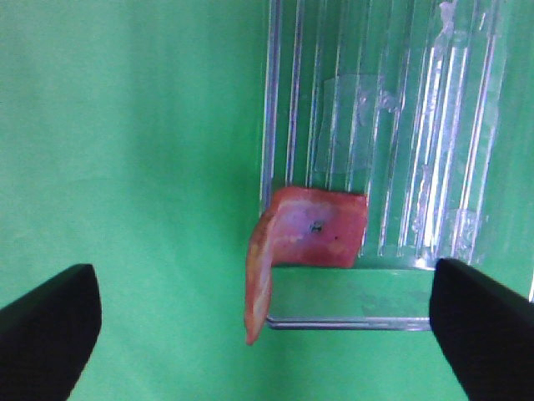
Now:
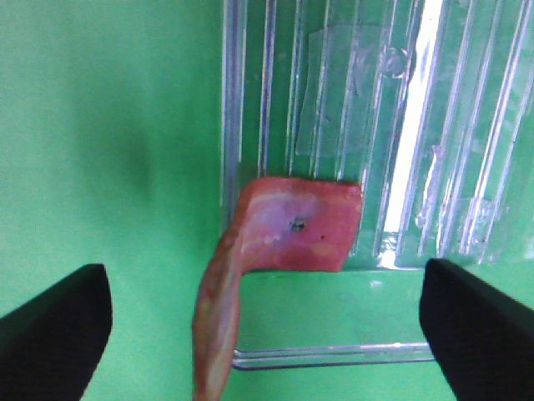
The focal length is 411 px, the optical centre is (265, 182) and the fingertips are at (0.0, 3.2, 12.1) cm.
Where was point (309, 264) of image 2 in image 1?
[326, 260]
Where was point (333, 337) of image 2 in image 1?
[344, 311]
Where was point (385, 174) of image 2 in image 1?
[385, 187]
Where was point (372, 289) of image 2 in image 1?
[376, 281]
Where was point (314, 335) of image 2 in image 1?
[329, 309]
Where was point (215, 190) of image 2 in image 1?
[253, 198]
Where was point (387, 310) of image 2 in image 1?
[388, 295]
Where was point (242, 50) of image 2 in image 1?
[275, 92]
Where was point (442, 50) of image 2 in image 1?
[425, 92]
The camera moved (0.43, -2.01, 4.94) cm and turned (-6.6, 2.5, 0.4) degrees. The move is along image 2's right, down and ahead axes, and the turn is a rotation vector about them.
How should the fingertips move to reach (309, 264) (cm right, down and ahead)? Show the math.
Same point in image 1: (326, 260)
Lens distortion: small
With the camera's turn undone = (326, 260) rotated by (6.6, -2.5, -0.4) degrees = (307, 211)
Shift in y = 211 − 264 = -53 px
Pixels from centre = 211 − 182 = 29 px
Depth = (focal length × move down − pixels from centre × move ahead) / shift = (411 × (-2.01) − 29 × 4.94) / (-53) = (-826.11 − 143.26) / (-53) = -969.37 / (-53) = 18.3 cm
Right of the camera = (x − centre x) × depth / focal length = (309 − 265) × 18.3 / 411 = 2.0 cm
Down from the camera = (y − centre y) × depth / focal length = (264 − 182) × 18.3 / 411 = 3.7 cm
Offset = (right, down, depth) − fingertips = (2.0, 3.7, 18.3) − (0.0, 3.2, 12.1) = (2.0, 0.5, 6.2) cm
Between the fingers? no
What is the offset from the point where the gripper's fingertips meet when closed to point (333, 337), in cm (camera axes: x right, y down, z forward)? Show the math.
Same point in image 1: (344, 311)
Lens distortion: small
With the camera's turn undone = (344, 311) rotated by (6.6, -2.5, -0.4) degrees = (324, 259)
Shift in y = 259 − 337 = -78 px
Pixels from centre = 259 − 182 = 77 px
Depth = (focal length × move down − pixels from centre × move ahead) / shift = (411 × (-2.01) − 77 × 4.94) / (-78) = (-826.11 − 380.38) / (-78) = -1206.49 / (-78) = 15.5 cm
Right of the camera = (x − centre x) × depth / focal length = (333 − 265) × 15.5 / 411 = 2.6 cm
Down from the camera = (y − centre y) × depth / focal length = (337 − 182) × 15.5 / 411 = 5.8 cm
Offset = (right, down, depth) − fingertips = (2.6, 5.8, 15.5) − (0.0, 3.2, 12.1) = (2.6, 2.6, 3.4) cm
Between the fingers? no
